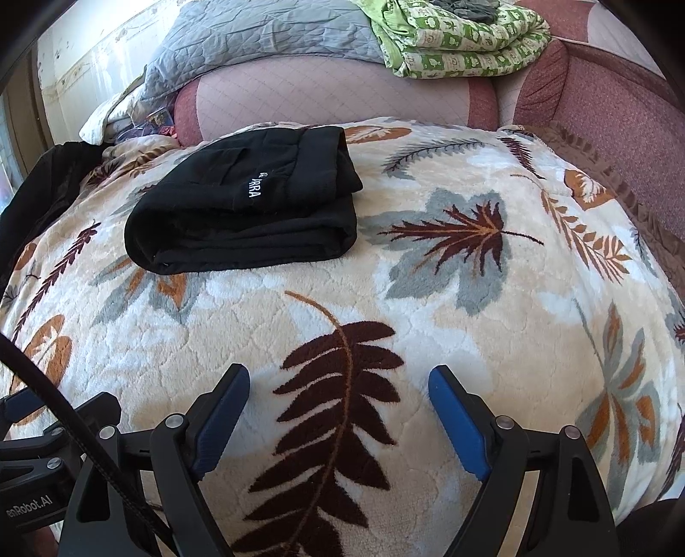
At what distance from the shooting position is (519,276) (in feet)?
0.505

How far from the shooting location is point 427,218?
20.4cm

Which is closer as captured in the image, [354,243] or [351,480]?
[351,480]

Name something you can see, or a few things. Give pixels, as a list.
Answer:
- grey quilt [266, 34]

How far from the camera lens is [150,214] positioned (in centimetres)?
14.6

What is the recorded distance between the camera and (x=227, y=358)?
12.8 cm

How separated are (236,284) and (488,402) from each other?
163 mm

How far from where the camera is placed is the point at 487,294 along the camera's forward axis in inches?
5.81

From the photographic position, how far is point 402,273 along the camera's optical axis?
16.5cm

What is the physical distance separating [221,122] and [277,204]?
49.6 cm

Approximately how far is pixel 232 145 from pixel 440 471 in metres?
0.309

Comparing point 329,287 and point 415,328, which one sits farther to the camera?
point 329,287

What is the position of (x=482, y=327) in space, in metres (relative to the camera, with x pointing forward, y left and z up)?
(0.133, -0.081, -0.018)

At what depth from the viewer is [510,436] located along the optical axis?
61 millimetres

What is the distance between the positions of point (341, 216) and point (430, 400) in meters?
0.126

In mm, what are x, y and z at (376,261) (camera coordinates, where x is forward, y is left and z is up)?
(173, -25, 23)

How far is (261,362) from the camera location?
0.127 m
